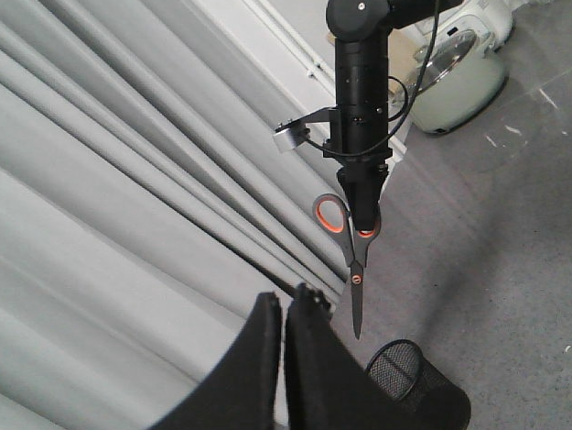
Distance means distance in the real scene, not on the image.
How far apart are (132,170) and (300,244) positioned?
15.53 inches

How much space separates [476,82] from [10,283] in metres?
1.02

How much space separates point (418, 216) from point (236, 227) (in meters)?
0.38

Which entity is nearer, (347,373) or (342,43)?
(347,373)

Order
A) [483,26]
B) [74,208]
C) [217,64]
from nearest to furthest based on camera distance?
[74,208] → [217,64] → [483,26]

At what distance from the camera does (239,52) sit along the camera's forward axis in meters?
1.07

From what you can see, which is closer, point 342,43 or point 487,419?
point 342,43

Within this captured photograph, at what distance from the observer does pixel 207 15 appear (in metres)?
1.04

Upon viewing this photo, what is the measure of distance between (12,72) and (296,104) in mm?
636

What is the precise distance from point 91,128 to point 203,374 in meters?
0.44

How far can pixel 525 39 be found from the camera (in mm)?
1206

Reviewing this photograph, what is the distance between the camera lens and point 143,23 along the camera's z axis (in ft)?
2.96

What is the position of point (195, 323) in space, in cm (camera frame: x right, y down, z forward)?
(-14.8, 17.6, 74.5)

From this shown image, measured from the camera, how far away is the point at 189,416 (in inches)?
2.54

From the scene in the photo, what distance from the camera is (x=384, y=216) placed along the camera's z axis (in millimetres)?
1071

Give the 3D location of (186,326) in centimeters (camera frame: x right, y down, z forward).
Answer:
(-16.1, 18.0, 73.8)

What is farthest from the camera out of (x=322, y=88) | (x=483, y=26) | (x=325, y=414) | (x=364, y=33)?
(x=483, y=26)

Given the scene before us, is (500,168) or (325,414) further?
(500,168)

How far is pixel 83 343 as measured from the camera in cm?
65.2

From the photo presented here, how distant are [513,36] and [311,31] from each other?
1.966ft

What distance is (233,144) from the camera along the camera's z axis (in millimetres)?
986

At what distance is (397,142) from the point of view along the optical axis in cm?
127.4

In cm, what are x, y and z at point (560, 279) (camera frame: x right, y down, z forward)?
(35.0, 8.1, 58.6)
